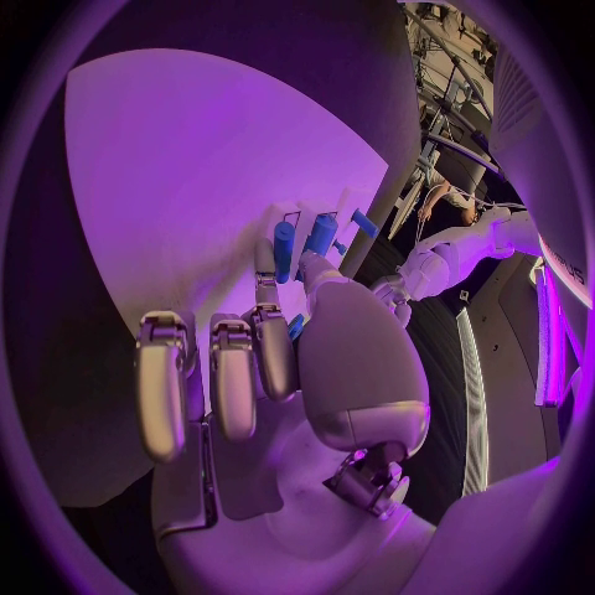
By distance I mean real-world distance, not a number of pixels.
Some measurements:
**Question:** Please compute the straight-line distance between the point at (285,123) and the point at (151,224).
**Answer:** about 0.087 meters

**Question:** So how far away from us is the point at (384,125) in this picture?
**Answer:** about 0.162 meters

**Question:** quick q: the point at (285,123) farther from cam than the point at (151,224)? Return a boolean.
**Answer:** true

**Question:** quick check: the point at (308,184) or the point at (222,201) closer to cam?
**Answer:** the point at (222,201)

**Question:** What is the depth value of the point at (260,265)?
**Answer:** about 0.111 meters

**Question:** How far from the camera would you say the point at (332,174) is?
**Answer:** about 0.146 meters

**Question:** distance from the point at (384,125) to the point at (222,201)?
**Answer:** about 0.232 meters

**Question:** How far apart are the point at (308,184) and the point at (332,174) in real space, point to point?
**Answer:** about 0.037 meters

